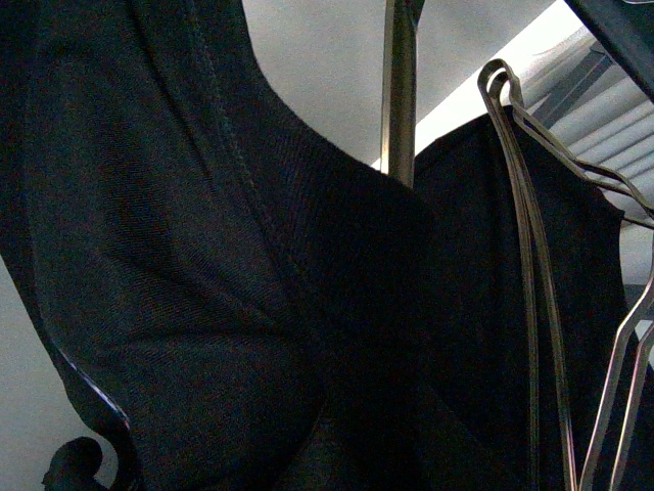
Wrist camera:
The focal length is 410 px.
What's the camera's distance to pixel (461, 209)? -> 39 centimetres
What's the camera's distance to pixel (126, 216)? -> 10 centimetres
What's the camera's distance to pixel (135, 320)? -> 10 centimetres
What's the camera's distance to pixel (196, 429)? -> 9 centimetres
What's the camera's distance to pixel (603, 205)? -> 32 centimetres
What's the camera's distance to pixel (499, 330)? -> 34 centimetres
